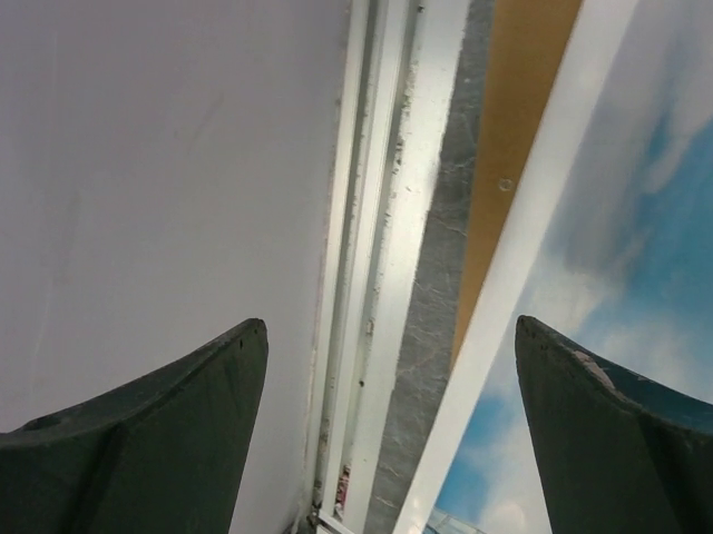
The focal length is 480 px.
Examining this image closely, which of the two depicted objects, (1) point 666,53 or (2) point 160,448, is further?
(1) point 666,53

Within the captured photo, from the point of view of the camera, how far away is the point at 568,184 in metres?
0.159

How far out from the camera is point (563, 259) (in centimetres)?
16.9

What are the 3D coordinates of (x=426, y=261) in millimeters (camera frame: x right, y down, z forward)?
(30, -2, 204)

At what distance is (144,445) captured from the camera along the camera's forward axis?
0.078 meters

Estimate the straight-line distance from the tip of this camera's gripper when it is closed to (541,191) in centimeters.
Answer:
7.4

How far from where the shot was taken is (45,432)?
71 millimetres

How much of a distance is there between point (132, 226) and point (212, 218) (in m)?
0.037

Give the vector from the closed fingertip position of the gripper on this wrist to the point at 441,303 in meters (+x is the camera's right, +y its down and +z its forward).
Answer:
(0.027, -0.003, 0.058)

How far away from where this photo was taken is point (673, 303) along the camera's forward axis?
5.96 inches

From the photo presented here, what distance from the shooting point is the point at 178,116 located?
18.9cm

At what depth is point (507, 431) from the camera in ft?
0.682

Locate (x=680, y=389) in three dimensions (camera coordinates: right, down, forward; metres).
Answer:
(0.113, 0.043, 0.159)

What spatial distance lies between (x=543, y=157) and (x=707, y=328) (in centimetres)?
7.8

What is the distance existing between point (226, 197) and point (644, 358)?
183mm

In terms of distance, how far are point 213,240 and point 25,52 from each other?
10.1cm

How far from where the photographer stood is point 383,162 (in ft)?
0.732

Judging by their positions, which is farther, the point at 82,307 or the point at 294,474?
the point at 294,474

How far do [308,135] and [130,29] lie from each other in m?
0.102

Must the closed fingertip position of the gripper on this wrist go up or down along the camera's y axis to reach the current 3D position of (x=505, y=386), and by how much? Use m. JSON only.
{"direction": "down", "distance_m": 0.032}

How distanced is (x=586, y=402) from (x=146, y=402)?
0.267 ft

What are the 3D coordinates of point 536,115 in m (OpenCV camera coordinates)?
(0.061, -0.051, 0.158)

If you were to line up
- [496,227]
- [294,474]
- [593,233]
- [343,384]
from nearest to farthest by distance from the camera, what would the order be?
[593,233], [496,227], [343,384], [294,474]

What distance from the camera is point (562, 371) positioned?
0.104 meters

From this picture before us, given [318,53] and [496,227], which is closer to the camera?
[496,227]

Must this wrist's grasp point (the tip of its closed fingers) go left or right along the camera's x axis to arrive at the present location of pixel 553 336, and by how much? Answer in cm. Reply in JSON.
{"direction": "right", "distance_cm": 4.0}

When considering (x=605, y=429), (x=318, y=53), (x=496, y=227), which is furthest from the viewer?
(x=318, y=53)
